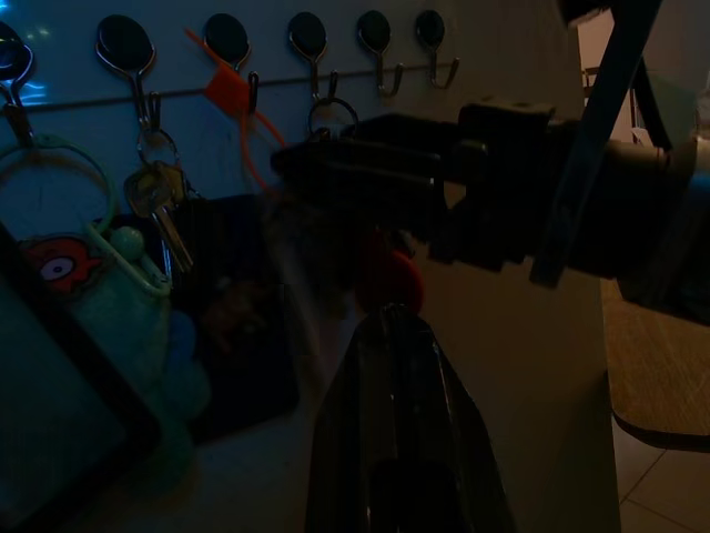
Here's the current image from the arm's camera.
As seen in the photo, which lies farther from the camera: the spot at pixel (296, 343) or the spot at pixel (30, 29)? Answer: The spot at pixel (296, 343).
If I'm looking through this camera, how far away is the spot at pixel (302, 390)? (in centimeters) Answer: 21.8 cm.
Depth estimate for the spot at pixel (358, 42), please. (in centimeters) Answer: 22.9 cm.
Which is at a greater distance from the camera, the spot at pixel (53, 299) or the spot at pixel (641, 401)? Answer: The spot at pixel (641, 401).
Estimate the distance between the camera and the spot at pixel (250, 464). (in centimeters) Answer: 20.8 cm.
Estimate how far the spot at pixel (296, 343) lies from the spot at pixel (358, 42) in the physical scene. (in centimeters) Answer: 15.7 cm.
